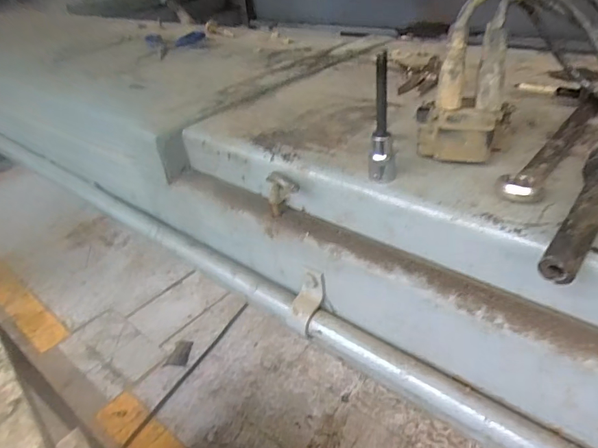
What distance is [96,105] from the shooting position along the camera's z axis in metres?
0.564

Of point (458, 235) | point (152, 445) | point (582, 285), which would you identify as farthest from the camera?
point (152, 445)

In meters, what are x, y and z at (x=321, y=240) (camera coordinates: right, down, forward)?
(0.021, 0.015, 0.377)

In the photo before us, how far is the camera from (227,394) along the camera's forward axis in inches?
70.91

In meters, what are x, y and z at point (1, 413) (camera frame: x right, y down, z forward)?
(-0.598, 0.383, 0.888)

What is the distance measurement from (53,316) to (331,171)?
7.797ft

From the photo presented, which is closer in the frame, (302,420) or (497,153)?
(497,153)

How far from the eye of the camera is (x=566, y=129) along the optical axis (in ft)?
1.184

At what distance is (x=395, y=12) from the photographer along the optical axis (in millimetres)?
1710

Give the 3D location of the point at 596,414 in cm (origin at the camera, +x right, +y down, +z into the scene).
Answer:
(19.2, 12.3, 25.8)

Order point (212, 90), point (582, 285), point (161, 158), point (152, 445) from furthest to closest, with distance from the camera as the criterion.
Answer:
point (152, 445) > point (212, 90) > point (161, 158) > point (582, 285)

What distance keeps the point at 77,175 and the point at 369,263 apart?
0.533 meters

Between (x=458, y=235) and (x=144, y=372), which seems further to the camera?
(x=144, y=372)

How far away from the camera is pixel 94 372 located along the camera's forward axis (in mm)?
2033

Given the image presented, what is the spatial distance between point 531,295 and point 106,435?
184.9 centimetres

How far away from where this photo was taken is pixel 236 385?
71.82 inches

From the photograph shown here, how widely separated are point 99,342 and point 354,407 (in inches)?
51.64

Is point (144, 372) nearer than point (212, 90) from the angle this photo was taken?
No

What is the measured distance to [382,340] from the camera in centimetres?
36.8

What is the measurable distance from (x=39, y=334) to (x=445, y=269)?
2386 mm

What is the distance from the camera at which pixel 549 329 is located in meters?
0.266

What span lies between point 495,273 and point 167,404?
1833 millimetres

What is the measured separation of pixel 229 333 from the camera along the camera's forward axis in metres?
2.051
